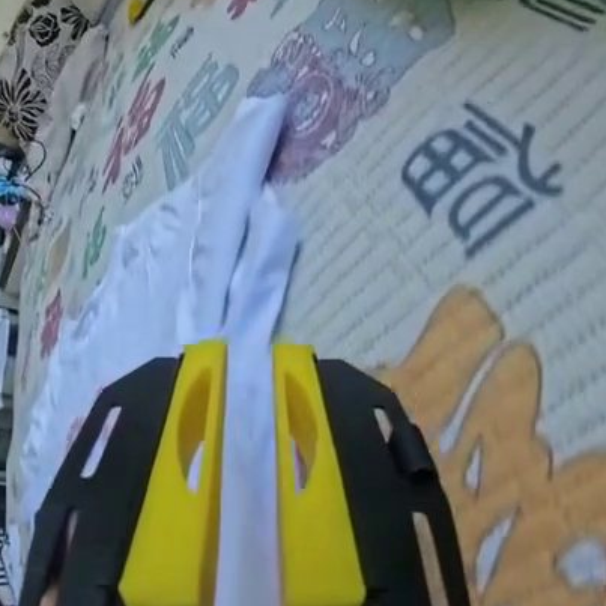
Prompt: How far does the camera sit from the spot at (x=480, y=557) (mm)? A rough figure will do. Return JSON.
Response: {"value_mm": 138}

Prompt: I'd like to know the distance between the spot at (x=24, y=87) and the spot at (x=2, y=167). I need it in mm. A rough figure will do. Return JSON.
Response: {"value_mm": 480}

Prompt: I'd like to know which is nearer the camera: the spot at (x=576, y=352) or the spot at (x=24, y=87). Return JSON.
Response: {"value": "spot at (x=576, y=352)"}

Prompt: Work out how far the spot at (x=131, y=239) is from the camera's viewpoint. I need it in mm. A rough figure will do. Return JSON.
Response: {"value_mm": 459}

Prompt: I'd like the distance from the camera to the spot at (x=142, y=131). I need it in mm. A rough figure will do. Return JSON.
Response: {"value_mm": 555}

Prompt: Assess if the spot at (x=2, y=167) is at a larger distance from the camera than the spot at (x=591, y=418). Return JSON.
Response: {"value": true}

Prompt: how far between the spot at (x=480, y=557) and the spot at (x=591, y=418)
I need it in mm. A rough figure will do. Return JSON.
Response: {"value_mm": 66}

